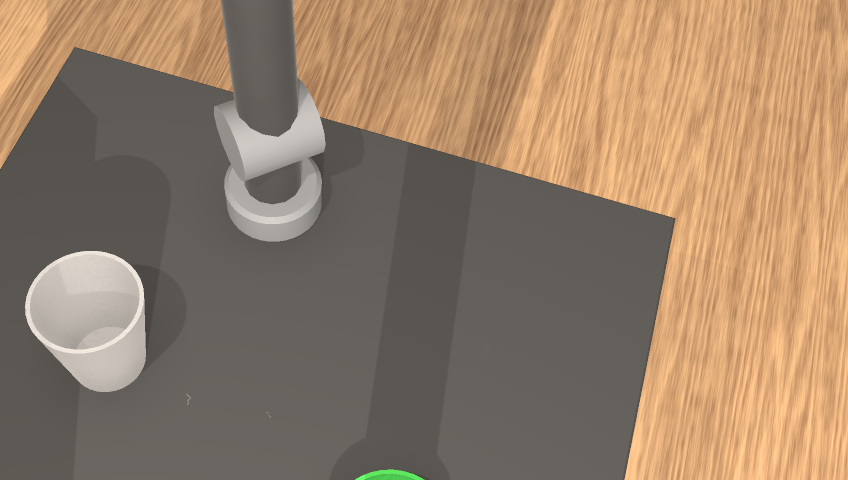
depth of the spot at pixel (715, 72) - 2.09 m.
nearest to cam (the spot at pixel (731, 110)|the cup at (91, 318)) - The cup at (91, 318).
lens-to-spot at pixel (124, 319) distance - 0.80 m.
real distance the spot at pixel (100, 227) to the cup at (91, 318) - 0.09 m.
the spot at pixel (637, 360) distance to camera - 0.84 m.
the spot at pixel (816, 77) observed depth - 2.10 m.
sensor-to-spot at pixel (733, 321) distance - 1.81 m.
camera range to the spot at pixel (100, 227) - 0.86 m.
